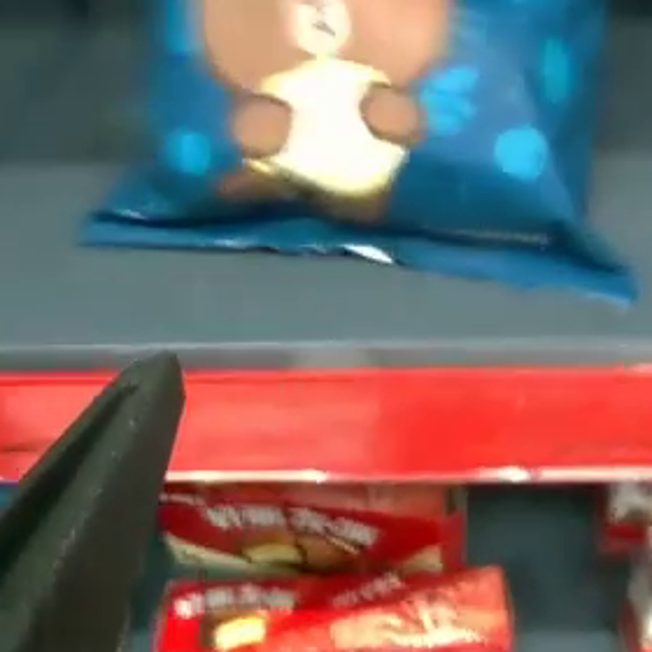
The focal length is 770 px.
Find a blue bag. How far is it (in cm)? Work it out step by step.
Pixel: (373, 110)
Endpoints: (154, 94), (591, 141)
Span in the image = √((591 − 154)² + (141 − 94)²) = 440 px
Actual span ≈ 15.5 cm
Distance = focal length × actual span / span in the image = 770 × 15.5 / 440 = 27.1 cm
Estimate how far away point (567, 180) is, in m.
0.260
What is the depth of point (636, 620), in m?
0.583
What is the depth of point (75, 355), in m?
0.264
